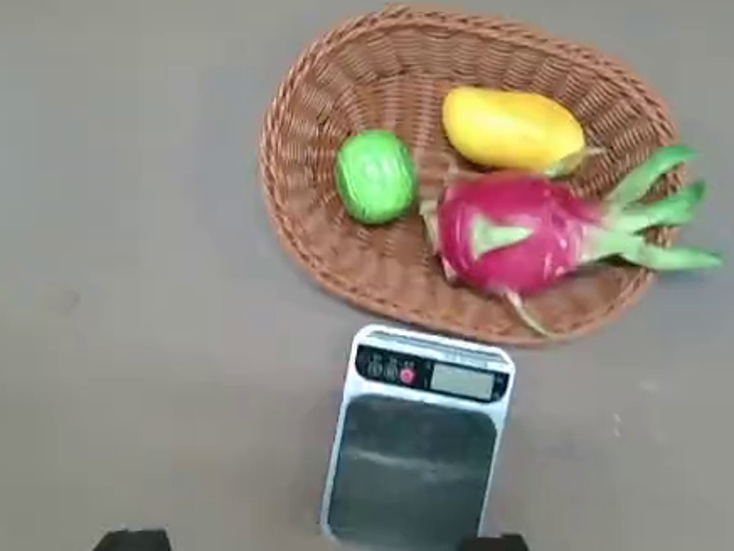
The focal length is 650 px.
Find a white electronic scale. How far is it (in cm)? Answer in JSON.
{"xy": [426, 398], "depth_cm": 59.1}
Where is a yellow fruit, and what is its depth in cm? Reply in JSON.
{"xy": [500, 128], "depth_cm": 51.9}
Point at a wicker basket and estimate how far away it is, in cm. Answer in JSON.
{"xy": [381, 69], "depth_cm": 55.8}
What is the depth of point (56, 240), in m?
0.609
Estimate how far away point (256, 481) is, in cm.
62.4
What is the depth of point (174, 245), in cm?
60.5
